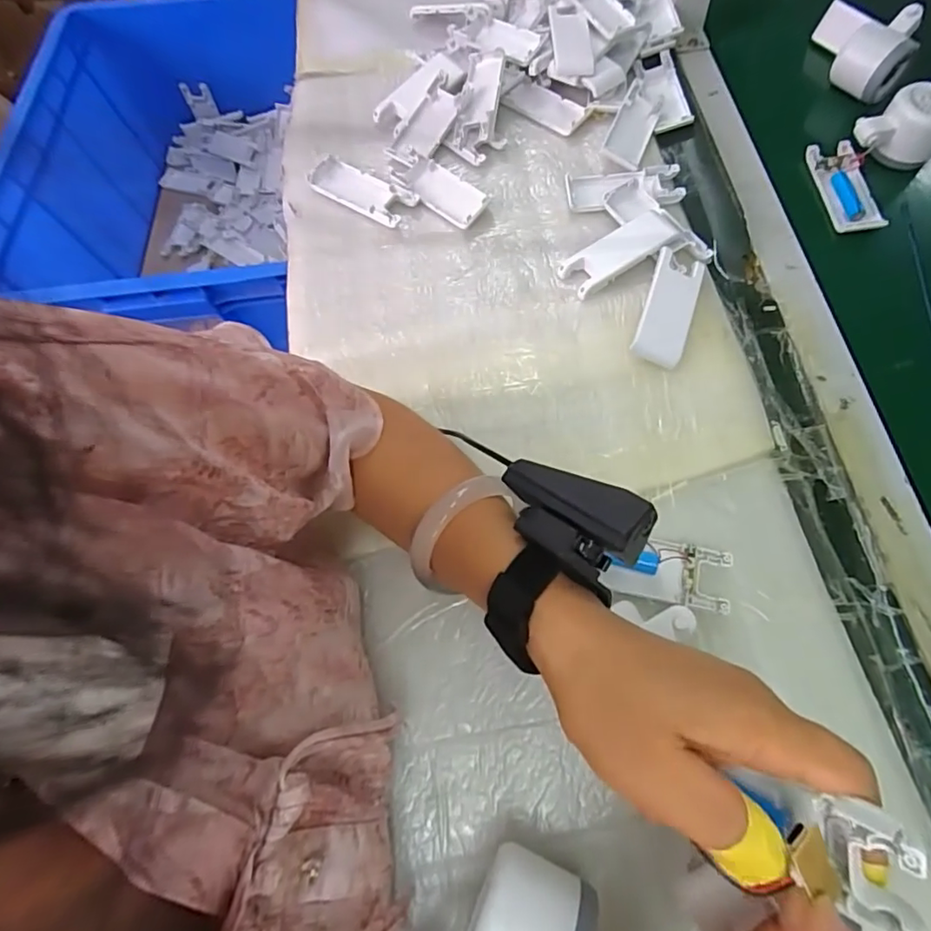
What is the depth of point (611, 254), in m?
0.46
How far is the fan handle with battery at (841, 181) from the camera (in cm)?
50.5
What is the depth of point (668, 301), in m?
0.43
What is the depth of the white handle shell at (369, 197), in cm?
51.3
